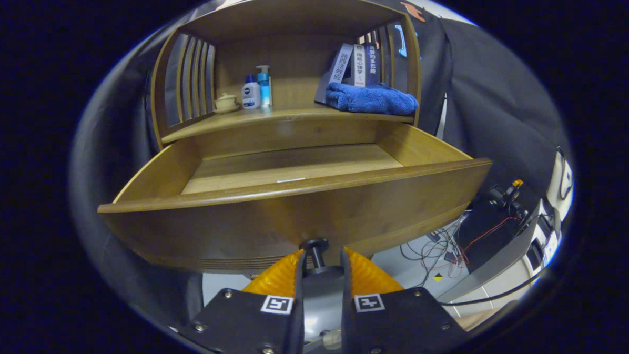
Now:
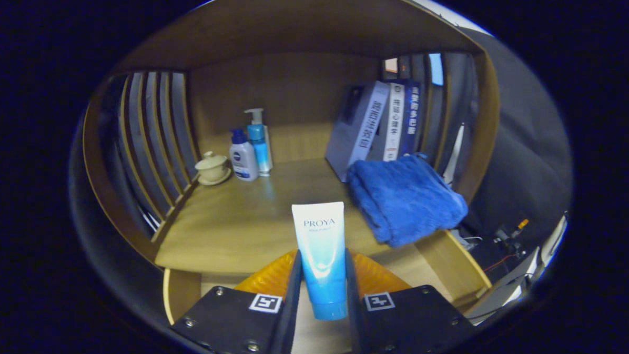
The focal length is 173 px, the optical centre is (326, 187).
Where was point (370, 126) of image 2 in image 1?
[340, 67]
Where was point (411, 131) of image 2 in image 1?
[372, 71]
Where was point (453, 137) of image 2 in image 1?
[436, 104]
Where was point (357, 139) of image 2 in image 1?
[332, 75]
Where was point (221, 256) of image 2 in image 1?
[222, 124]
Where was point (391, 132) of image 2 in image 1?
[358, 72]
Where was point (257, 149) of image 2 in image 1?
[262, 88]
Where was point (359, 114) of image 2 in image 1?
[334, 62]
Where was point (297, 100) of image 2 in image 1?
[294, 62]
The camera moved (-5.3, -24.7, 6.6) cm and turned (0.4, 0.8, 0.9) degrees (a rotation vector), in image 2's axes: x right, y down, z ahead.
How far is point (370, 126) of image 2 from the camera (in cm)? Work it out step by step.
Same point in image 1: (340, 67)
Lens distortion: too large to triangulate
Depth: about 30.1 cm
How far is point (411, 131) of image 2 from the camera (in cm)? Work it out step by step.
Same point in image 1: (372, 71)
Lens distortion: too large to triangulate
Depth: about 30.7 cm
